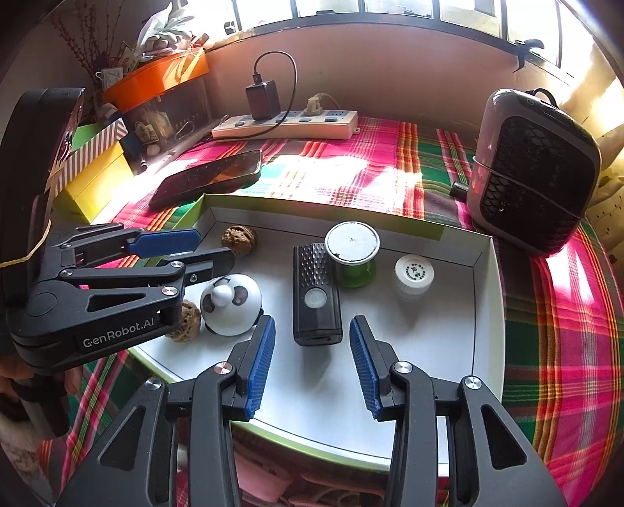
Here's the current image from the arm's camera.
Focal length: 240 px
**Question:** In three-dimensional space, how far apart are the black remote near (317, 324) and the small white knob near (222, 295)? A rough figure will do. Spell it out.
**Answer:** six centimetres

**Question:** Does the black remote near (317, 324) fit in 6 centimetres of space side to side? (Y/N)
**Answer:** Y

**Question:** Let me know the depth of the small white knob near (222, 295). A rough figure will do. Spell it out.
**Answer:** fourteen centimetres

